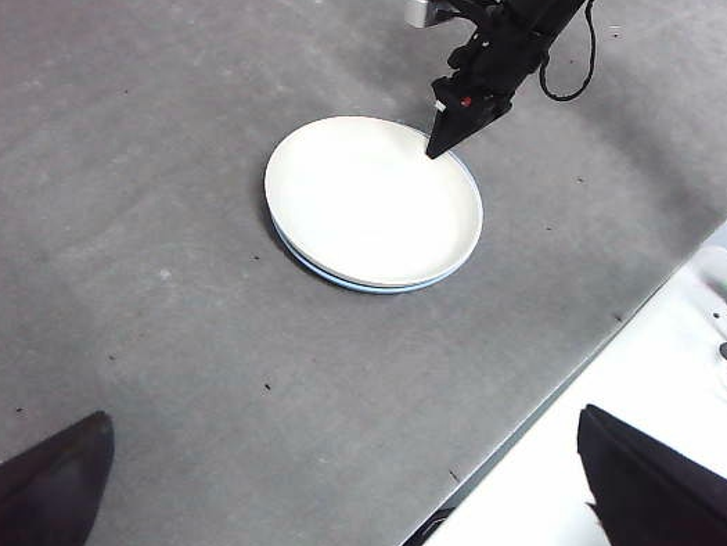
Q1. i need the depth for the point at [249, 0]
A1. 0.739 meters

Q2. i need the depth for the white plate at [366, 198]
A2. 0.592 meters

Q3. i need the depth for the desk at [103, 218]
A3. 0.555 meters

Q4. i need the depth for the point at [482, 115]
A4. 0.572 meters

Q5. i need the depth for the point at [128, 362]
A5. 0.488 meters

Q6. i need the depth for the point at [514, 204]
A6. 0.631 meters

